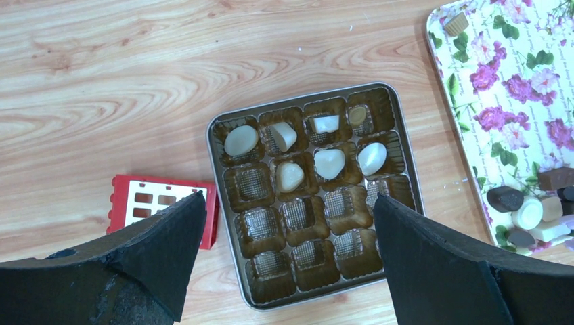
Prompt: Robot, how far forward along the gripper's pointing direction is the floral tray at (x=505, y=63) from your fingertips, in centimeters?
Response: That'd be 23 centimeters.

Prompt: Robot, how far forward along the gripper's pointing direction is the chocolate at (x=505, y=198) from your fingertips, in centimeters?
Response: That'd be 10 centimeters.

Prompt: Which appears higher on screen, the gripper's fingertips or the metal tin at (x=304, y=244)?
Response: In the shot, the gripper's fingertips appear higher than the metal tin at (x=304, y=244).

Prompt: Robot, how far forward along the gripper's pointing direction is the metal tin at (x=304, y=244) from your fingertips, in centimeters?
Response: That'd be 4 centimeters.

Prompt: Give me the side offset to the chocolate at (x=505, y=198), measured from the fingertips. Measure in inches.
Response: 9 inches right.

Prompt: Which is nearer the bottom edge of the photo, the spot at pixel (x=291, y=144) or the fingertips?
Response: The fingertips are closer to the bottom edge than the spot at pixel (x=291, y=144).

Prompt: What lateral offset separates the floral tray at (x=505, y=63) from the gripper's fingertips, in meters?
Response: 0.25 meters right to line up with the floral tray at (x=505, y=63).

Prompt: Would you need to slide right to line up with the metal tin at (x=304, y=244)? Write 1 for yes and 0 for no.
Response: 1

